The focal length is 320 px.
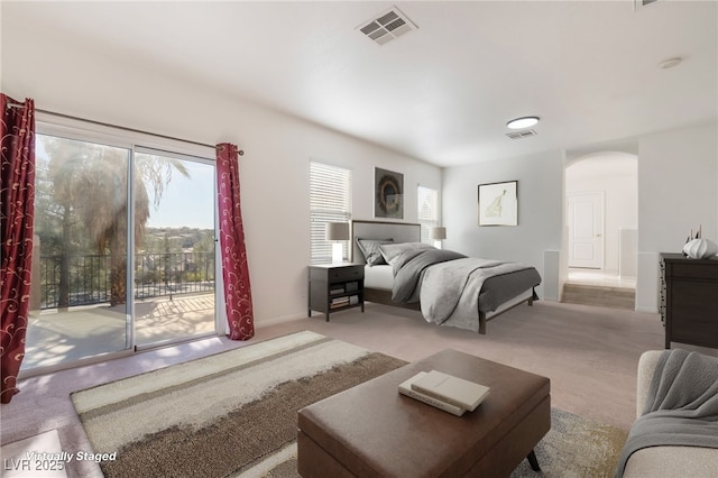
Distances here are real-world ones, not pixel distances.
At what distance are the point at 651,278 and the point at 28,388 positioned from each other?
7102mm

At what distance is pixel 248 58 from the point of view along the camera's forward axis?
2799 millimetres

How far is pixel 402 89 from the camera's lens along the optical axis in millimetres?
3346

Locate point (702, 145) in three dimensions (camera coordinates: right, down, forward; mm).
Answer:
(4736, -1290, 4387)

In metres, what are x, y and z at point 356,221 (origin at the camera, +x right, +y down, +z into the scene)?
(-0.05, -0.28, 5.13)

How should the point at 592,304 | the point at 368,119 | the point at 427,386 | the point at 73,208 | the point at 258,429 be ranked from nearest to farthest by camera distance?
1. the point at 427,386
2. the point at 258,429
3. the point at 73,208
4. the point at 368,119
5. the point at 592,304

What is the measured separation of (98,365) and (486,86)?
4.46 metres

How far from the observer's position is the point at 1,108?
220 centimetres

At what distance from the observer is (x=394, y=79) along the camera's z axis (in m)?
3.13

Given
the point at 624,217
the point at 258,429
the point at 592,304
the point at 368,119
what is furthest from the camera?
the point at 624,217

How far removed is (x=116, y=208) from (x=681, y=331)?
17.3ft

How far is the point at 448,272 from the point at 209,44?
322cm

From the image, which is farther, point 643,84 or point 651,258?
point 651,258

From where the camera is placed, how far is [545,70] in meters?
2.95

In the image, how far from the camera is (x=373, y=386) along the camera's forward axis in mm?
1402

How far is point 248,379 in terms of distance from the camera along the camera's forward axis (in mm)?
2387

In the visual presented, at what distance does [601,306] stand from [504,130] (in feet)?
10.5

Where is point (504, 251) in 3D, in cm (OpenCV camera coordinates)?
(288, 26, 631)

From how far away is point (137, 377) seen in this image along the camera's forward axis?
8.02ft

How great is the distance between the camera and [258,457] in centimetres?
156

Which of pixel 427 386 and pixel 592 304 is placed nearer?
pixel 427 386

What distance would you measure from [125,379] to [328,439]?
84.5 inches
